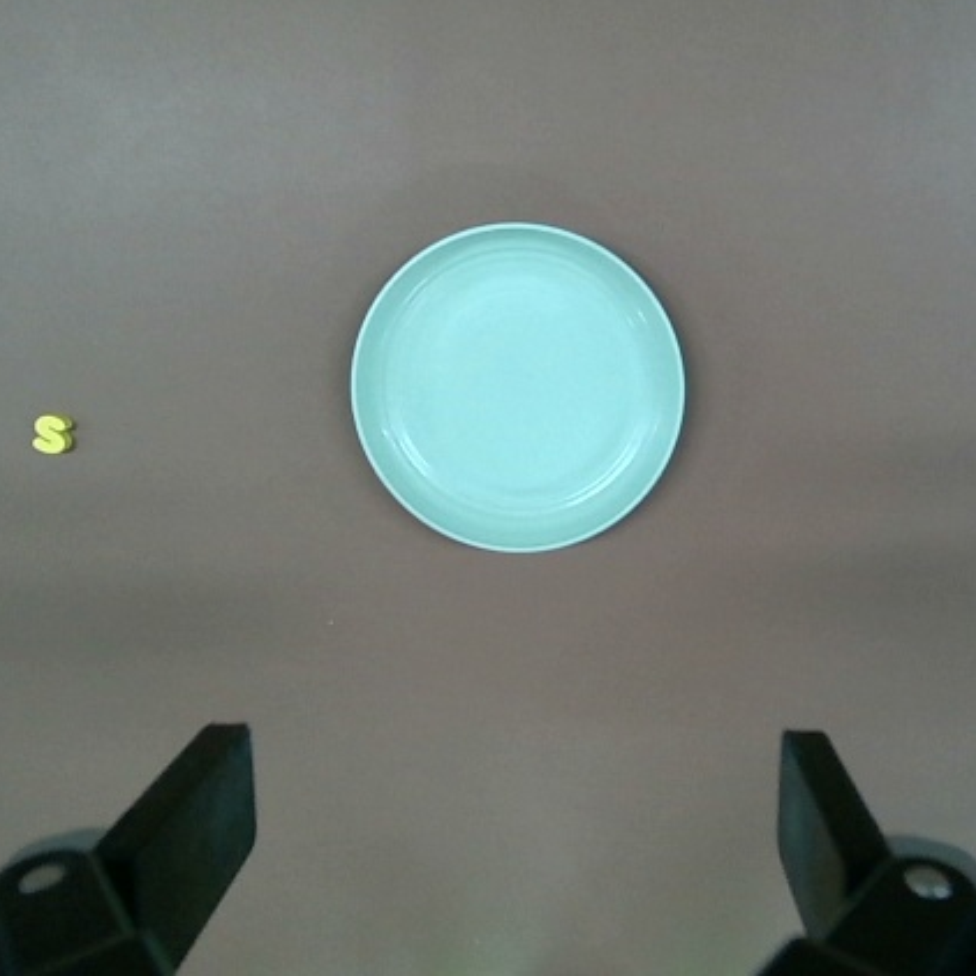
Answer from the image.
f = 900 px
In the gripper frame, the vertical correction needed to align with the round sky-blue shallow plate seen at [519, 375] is 4 cm up.
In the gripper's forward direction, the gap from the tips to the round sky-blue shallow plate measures 39 cm.
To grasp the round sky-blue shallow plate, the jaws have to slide left.
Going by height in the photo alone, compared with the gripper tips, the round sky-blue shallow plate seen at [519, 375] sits higher.
